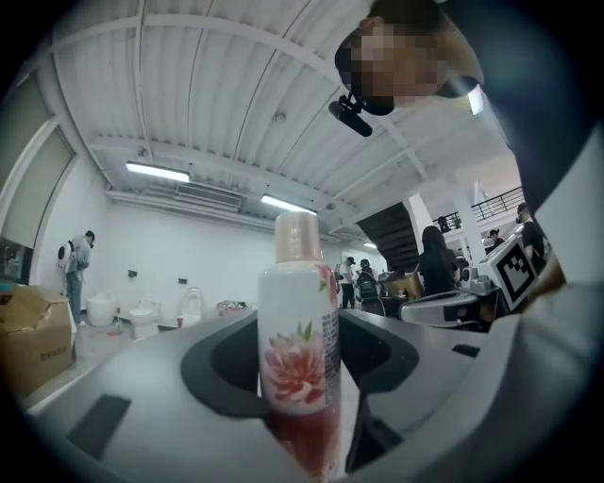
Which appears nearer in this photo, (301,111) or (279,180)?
(301,111)

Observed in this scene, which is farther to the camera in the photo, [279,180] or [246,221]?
[246,221]

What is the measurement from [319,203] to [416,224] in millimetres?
2038

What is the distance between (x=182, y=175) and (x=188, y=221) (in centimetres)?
147.9

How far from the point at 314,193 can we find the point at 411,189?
6.330 ft

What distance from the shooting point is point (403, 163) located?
2.043 m

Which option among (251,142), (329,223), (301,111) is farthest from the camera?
(329,223)

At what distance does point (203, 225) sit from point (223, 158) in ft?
6.145

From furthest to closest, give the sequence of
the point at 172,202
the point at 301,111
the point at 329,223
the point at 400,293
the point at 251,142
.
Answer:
the point at 329,223 → the point at 172,202 → the point at 400,293 → the point at 251,142 → the point at 301,111

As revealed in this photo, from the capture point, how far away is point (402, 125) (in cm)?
140.1

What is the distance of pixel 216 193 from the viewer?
2.604 meters

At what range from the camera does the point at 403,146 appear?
1531 mm

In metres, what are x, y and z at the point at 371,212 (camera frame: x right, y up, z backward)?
(1.686, 0.640, -3.221)

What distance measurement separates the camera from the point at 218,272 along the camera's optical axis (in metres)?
3.025

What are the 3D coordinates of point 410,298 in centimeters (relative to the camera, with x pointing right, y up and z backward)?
(184.4, -101.2, -198.5)

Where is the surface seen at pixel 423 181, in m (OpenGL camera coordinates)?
(2.265, 1.074, -2.080)

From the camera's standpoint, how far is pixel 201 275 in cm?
280.1

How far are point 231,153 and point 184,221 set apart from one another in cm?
213.6

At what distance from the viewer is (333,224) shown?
413.1 centimetres

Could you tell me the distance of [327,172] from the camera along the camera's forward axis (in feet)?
8.006

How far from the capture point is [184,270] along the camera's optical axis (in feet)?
8.619

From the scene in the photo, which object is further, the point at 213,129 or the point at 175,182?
the point at 175,182

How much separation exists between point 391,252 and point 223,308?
4.706 metres
